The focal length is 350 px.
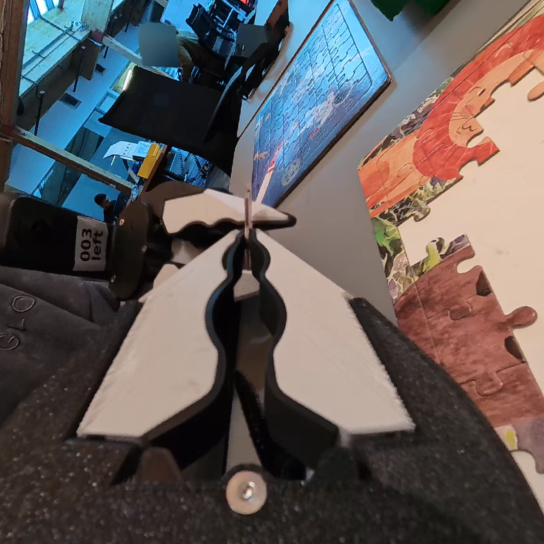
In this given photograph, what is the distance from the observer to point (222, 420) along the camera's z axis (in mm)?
77

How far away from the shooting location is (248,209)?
0.591 feet

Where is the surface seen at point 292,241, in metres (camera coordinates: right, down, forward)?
(0.018, -0.029, 0.329)

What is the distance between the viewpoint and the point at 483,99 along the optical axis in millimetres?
204

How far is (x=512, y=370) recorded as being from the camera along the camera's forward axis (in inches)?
5.47

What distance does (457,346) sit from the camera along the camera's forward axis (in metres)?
0.160

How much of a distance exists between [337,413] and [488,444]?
0.026 m

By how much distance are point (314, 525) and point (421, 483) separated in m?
0.020

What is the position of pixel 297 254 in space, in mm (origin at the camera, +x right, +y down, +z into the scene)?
(21, -17, 313)

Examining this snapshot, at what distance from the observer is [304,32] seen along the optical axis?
0.577m

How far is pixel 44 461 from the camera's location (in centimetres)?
5.7

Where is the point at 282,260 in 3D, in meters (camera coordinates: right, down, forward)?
(0.003, -0.004, 0.112)

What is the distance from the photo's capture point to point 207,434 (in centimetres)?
7.3

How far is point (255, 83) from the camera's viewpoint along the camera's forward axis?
724mm

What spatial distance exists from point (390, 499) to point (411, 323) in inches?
5.63

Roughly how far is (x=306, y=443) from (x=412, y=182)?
0.197 metres
